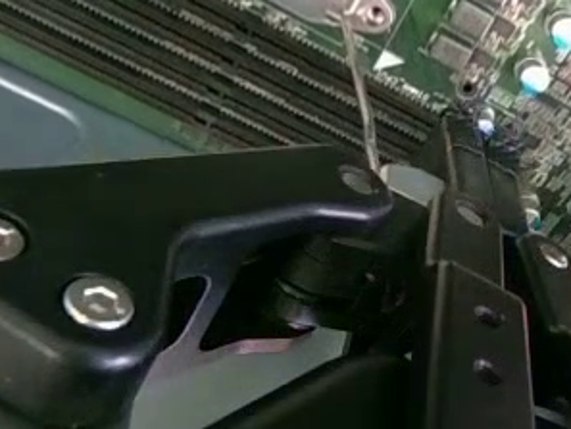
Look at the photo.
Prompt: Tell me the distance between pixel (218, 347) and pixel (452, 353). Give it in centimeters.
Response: Approximately 3.6 cm

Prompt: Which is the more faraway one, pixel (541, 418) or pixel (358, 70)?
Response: Pixel (358, 70)

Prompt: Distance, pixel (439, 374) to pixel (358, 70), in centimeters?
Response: Approximately 14.3 cm

